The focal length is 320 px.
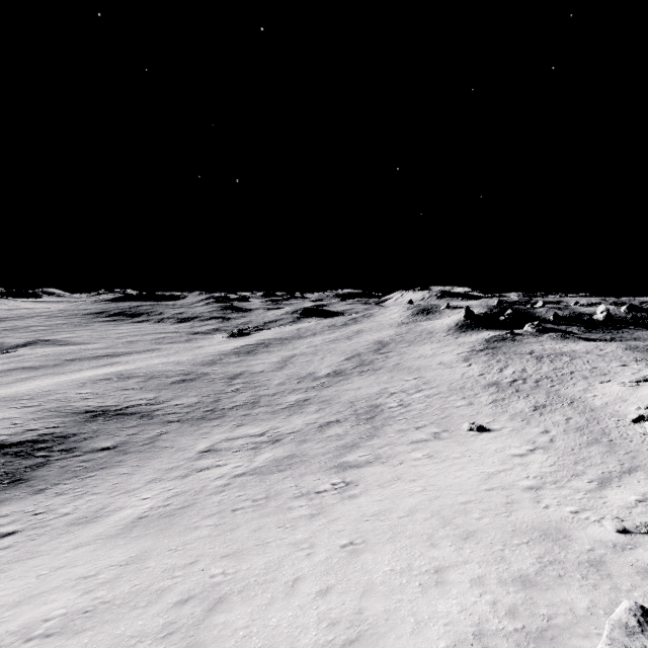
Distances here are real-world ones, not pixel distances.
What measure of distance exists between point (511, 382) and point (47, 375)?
80.3m

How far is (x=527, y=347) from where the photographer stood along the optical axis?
170 ft

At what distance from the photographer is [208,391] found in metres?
42.5

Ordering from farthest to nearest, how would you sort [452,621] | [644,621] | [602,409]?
[602,409], [452,621], [644,621]

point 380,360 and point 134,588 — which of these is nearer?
point 134,588

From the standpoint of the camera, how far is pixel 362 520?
12953 millimetres

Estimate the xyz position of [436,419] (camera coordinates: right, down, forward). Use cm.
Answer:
(954, 808, 2738)

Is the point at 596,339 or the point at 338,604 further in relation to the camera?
the point at 596,339

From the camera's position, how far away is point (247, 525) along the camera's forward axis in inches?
540

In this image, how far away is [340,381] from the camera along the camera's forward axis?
44125 millimetres

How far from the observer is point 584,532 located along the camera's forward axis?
10492 mm

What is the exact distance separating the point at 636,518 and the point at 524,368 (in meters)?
30.6

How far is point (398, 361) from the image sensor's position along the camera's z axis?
165 feet

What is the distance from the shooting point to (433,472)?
17391mm

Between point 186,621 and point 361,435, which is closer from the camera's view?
point 186,621

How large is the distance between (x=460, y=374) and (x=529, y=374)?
23.9ft

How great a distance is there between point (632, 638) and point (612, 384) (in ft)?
104

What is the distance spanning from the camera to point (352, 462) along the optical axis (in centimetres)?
2044

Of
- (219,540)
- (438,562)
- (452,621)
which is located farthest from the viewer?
(219,540)

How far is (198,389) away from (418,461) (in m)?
33.0

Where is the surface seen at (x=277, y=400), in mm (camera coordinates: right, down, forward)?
(-5434, 9017, 38219)

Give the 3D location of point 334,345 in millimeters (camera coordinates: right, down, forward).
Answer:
(2406, 4926, 73312)

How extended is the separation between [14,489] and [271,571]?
1975 cm
